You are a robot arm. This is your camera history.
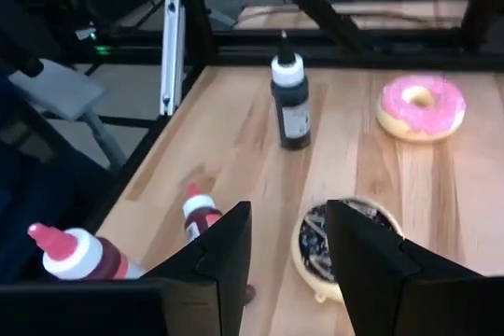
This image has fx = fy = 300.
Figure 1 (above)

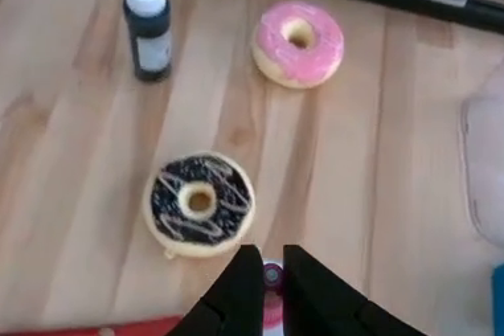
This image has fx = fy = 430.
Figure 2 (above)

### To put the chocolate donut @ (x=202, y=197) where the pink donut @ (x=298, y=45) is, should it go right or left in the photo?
right

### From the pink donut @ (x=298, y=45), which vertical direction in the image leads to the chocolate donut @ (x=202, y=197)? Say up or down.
down

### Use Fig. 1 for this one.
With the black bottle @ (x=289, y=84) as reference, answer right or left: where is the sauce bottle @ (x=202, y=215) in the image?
left

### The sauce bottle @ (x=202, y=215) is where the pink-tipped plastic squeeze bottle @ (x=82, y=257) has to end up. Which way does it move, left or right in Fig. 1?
right

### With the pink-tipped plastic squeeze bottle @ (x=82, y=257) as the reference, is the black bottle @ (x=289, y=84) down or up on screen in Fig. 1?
up

